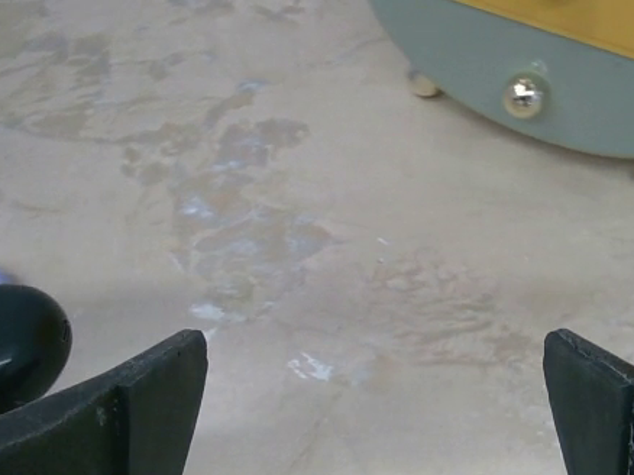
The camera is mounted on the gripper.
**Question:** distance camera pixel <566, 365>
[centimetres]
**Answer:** About 12.5 centimetres

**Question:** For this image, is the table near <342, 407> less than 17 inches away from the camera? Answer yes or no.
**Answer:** Yes

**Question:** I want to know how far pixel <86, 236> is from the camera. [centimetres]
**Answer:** About 37.4 centimetres

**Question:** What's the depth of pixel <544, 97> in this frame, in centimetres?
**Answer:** About 29.0 centimetres

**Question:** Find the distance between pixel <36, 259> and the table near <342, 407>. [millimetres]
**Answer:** About 217 millimetres

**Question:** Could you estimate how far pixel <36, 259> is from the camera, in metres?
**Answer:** About 0.372 metres

